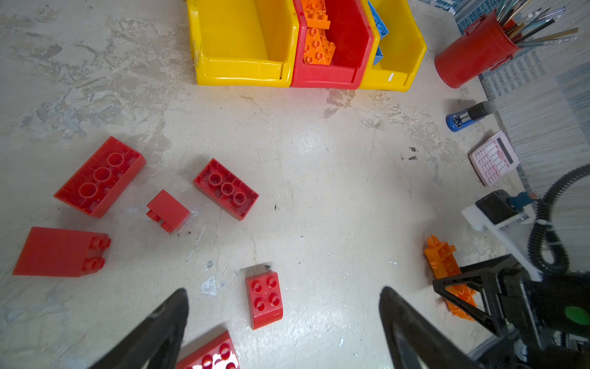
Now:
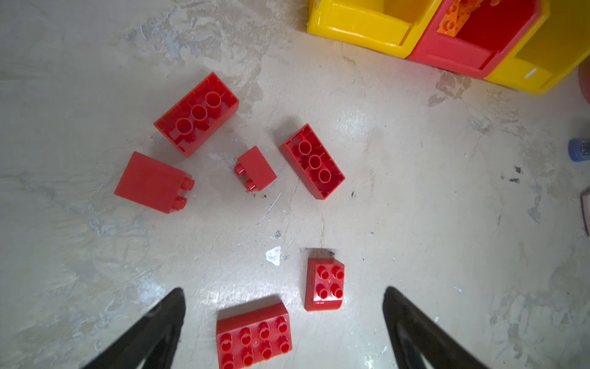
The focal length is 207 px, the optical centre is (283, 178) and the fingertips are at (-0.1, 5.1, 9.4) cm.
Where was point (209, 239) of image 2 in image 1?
[137, 291]
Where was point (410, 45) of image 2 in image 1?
[288, 77]
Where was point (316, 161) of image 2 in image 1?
[229, 188]
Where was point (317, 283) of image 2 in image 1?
[254, 299]
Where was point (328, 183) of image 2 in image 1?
[244, 204]
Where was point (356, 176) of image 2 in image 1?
[275, 190]
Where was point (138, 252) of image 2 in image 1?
[56, 329]
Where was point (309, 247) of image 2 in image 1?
[244, 267]
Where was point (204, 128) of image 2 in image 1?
[110, 187]
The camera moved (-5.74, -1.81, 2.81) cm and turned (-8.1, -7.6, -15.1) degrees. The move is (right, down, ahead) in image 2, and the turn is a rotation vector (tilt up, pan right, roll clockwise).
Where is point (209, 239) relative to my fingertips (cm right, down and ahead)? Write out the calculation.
In image 1: (137, 291)
Lens distortion: small
Corrected for the turn = (137, 291) rotated by (8.1, 7.6, 15.1) degrees = (163, 216)
Parallax in x = 163 − 209 = -46 px
Pixels from centre = 163 − 283 = -120 px
Depth = (focal length × move right − pixels from centre × move ahead) ÷ parallax = (207 × (-5.74) − (-120) × 2.81) ÷ (-46) = (-1188.18 − (-337.2)) ÷ (-46) = -850.98 ÷ (-46) = 18.5 cm
Right of the camera ≈ -6.6 cm
Down from the camera ≈ 5.2 cm
From the fingertips = (right, down, depth) − fingertips = (-6.6, 5.2, 18.5) − (-0.1, 5.1, 9.4) = (-6.5, 0.1, 9.1) cm
Is that point where the fingertips would close? no
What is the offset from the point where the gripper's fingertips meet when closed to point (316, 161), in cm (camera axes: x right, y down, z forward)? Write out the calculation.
In image 1: (229, 188)
Lens distortion: small
Corrected for the turn = (229, 188) rotated by (8.1, 7.6, 15.1) degrees = (260, 148)
Parallax in x = 260 − 316 = -56 px
Pixels from centre = 260 − 283 = -23 px
Depth = (focal length × move right − pixels from centre × move ahead) ÷ parallax = (207 × (-5.74) − (-23) × 2.81) ÷ (-56) = (-1188.18 − (-64.63)) ÷ (-56) = -1123.55 ÷ (-56) = 20.1 cm
Right of the camera ≈ 3.2 cm
Down from the camera ≈ -1.5 cm
From the fingertips = (right, down, depth) − fingertips = (3.2, -1.5, 20.1) − (-0.1, 5.1, 9.4) = (3.3, -6.6, 10.7) cm
Is that point where the fingertips would close? no
